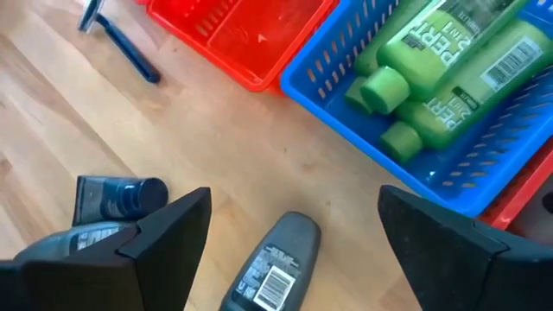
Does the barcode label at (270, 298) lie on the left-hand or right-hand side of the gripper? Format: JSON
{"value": "left"}
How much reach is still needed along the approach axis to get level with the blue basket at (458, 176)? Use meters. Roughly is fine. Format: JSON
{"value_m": 0.04}
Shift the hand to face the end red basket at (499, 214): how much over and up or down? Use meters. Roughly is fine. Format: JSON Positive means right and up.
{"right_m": 0.08, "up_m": -0.01}
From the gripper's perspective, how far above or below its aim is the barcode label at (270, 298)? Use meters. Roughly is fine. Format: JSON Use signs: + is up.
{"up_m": -0.08}
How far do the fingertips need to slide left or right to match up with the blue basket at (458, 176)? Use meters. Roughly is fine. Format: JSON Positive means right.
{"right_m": 0.09}
